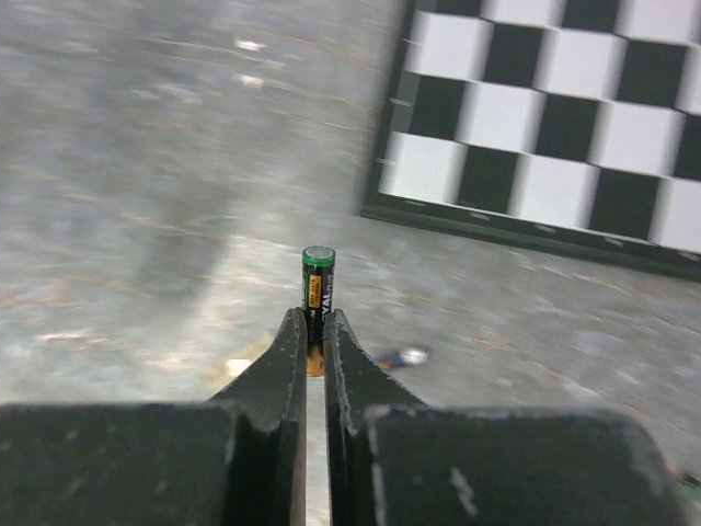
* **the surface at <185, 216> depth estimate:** 0.305 meters.
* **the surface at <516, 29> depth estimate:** 0.268 meters.
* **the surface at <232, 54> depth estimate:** 0.307 meters.
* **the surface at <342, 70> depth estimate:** 0.299 meters.
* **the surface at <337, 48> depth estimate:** 0.300 meters.
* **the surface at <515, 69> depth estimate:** 0.267 meters.
